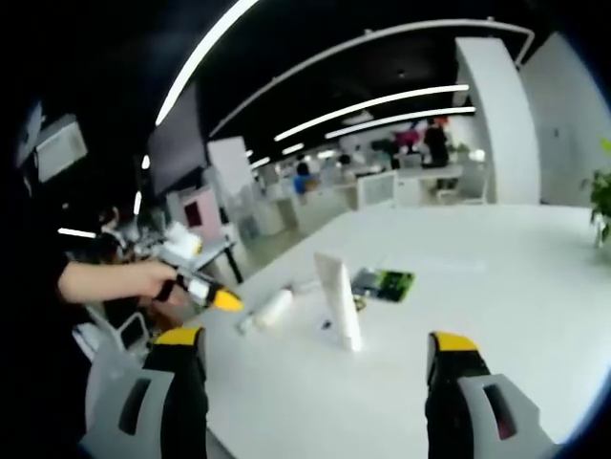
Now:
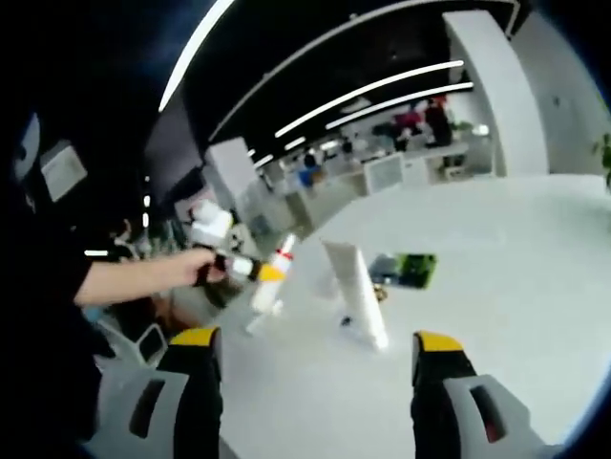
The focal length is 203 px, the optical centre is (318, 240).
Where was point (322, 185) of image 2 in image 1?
[314, 193]
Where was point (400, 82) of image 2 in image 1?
[404, 100]
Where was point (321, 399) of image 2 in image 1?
[298, 393]
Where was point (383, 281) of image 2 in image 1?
[363, 293]
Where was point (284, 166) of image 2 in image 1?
[279, 171]
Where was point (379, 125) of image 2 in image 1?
[378, 140]
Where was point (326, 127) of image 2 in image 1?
[326, 137]
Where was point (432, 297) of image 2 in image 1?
[407, 310]
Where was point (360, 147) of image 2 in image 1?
[358, 159]
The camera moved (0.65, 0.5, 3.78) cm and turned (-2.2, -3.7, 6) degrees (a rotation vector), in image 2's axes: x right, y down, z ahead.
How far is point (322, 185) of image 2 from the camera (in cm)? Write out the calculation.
In image 1: (314, 193)
Lens distortion: small
Without the rotation = (314, 193) rotated by (2.2, 3.7, -6) degrees = (322, 185)
Parallax in x = 322 - 322 = 0 px, too small to triangulate
Depth: about 282.5 cm
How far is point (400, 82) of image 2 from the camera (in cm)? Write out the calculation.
In image 1: (404, 100)
Lens distortion: too large to triangulate
Depth: about 317.6 cm
